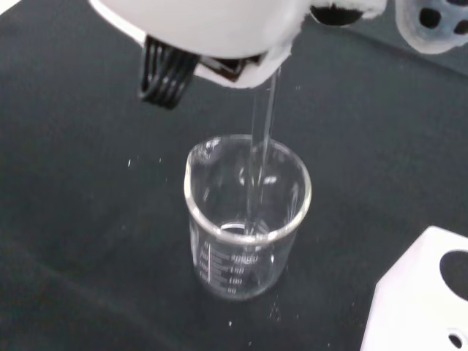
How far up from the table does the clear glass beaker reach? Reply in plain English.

The clear glass beaker rises 9.7cm from the table.

